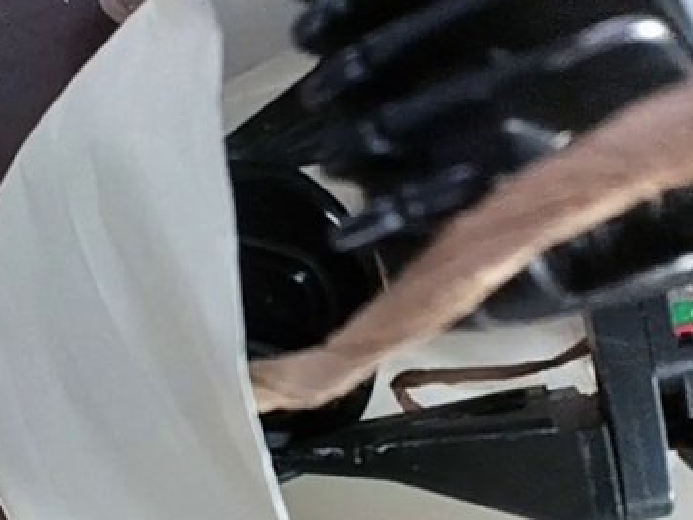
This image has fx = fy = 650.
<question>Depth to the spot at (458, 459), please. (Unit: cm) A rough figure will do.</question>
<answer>12</answer>
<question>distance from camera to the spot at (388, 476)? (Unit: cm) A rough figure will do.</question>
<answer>13</answer>
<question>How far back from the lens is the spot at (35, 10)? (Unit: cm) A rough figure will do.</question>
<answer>36</answer>
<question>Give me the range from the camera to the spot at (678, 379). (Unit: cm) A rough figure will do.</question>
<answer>10</answer>
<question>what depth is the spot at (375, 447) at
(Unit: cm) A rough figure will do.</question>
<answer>13</answer>
